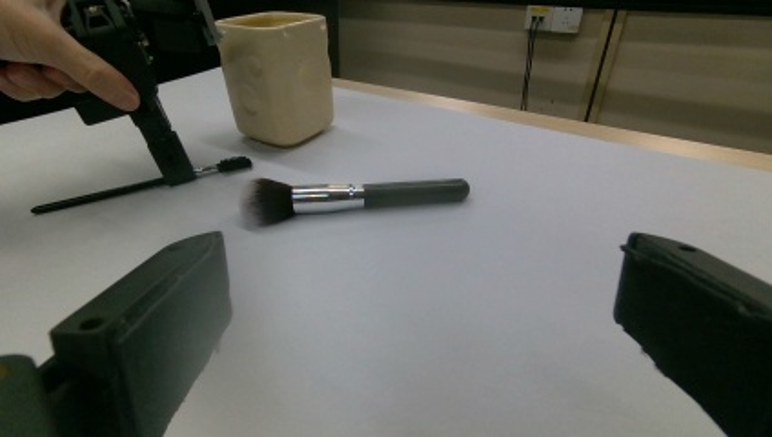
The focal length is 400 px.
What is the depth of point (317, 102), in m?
0.384
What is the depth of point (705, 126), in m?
1.233
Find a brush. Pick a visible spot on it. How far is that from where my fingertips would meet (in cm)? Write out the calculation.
Where the fingertips would meet: pixel (416, 241), depth ≈ 11.2 cm
Brush: pixel (277, 201), depth ≈ 27.7 cm
Forward = object depth - fingertip depth = 27.7 - 11.2 = 16.5 cm
Right of the fingertips ≈ -8.4 cm
Down from the fingertips ≈ -1.8 cm
Distance = √(forward² + right² + down²) = √(16.5² + (-8.4)² + (-1.8)²) = 18.6 cm
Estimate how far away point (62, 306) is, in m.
0.220
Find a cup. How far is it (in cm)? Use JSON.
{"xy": [272, 46], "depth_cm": 32.6}
